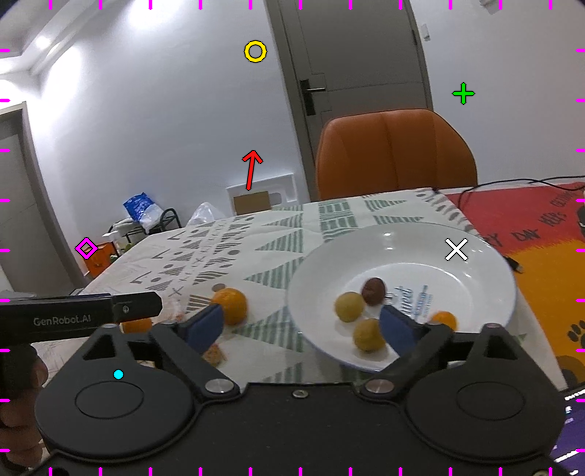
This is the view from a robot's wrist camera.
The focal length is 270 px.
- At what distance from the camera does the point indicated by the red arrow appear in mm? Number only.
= 1688
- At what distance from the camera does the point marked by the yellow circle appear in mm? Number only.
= 1385
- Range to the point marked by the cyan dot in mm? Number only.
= 51
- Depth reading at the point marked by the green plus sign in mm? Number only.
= 1017
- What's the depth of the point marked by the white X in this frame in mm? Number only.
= 258
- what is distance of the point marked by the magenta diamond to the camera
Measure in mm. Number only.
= 2084
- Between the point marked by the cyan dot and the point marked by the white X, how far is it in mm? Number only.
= 297
